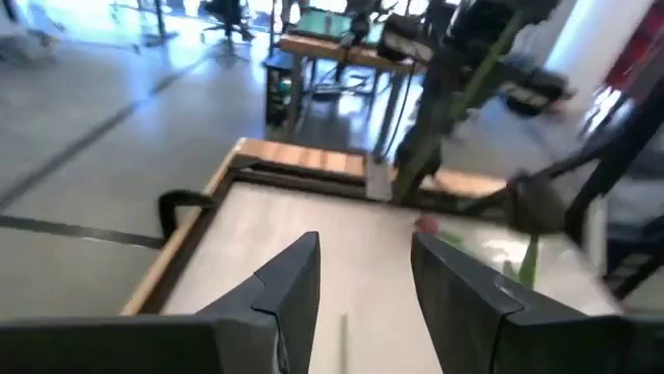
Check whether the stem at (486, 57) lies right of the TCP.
yes
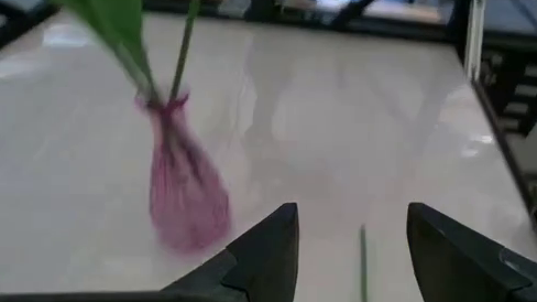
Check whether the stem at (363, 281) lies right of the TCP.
yes
